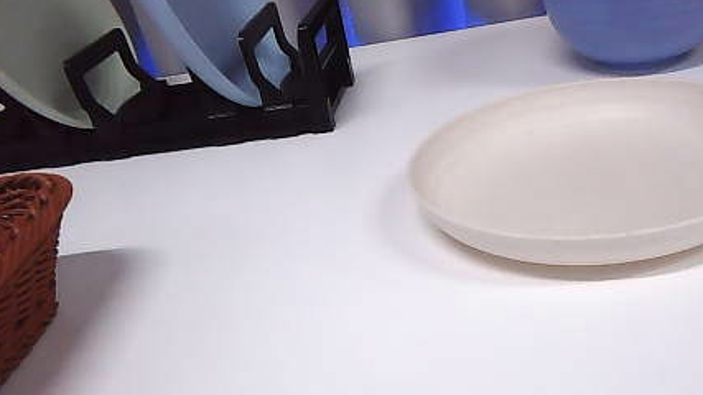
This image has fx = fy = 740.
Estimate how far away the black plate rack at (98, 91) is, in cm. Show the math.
Actual size ≈ 9.4 cm
Opposite edges: (91, 45), (109, 158)
Size in pixels = sqrt((109 - 91)^2 + (158 - 45)^2) = 114 px
Depth = focal length * actual size / size in pixels = 740 * 9.4 / 114 = 61.0 cm
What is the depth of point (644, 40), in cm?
52.0
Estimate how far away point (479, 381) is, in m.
0.302
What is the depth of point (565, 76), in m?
0.578
